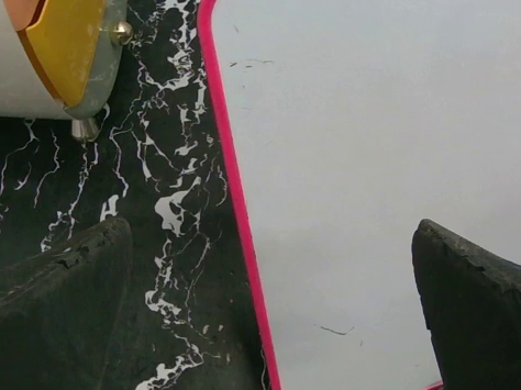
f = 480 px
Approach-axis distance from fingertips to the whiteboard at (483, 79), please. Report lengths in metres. 0.116
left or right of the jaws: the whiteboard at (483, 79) right
